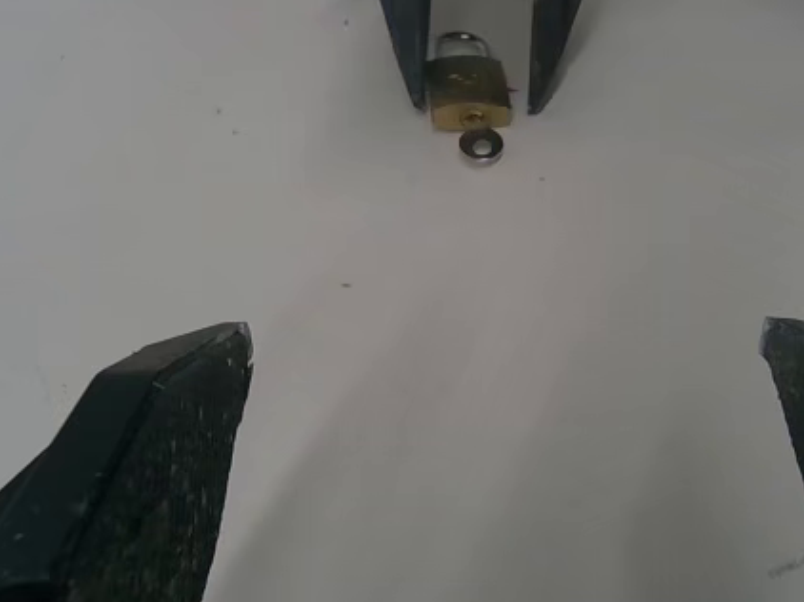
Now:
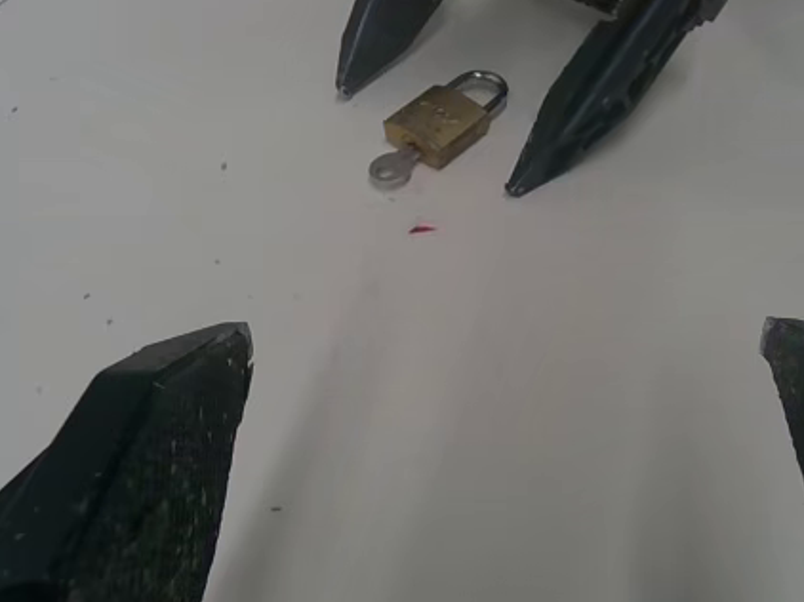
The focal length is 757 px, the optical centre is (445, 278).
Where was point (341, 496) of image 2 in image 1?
[402, 298]
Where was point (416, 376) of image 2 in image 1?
[483, 216]
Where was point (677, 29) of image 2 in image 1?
moved
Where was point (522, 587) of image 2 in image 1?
[540, 390]
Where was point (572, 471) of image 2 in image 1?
[603, 309]
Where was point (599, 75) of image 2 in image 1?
moved
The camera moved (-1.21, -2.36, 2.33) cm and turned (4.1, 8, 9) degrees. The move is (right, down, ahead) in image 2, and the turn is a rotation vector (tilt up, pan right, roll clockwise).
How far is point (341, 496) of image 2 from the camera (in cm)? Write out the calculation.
Match in image 1: (402, 298)
Lens distortion: small
With the camera's turn undone = (402, 298) rotated by (-4.1, -8, -9) degrees = (302, 368)
Disparity in y = 368 - 496 = -128 px
Pixels from centre = 368 - 278 = 90 px
Depth = (focal length * move down - pixels from centre * move ahead) / disparity = (757 * (-2.36) - 90 * 2.33) / (-128) = (-1786.52 - 209.7) / (-128) = -1996.22 / (-128) = 15.6 cm
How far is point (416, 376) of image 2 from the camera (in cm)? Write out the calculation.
Match in image 1: (483, 216)
Lens distortion: small
With the camera's turn undone = (483, 216) rotated by (-4.1, -8, -9) degrees = (372, 273)
Disparity in y = 273 - 376 = -103 px
Pixels from centre = 273 - 278 = -5 px
Depth = (focal length * move down - pixels from centre * move ahead) / disparity = (757 * (-2.36) - (-5) * 2.33) / (-103) = (-1786.52 - (-11.65)) / (-103) = -1774.87 / (-103) = 17.2 cm
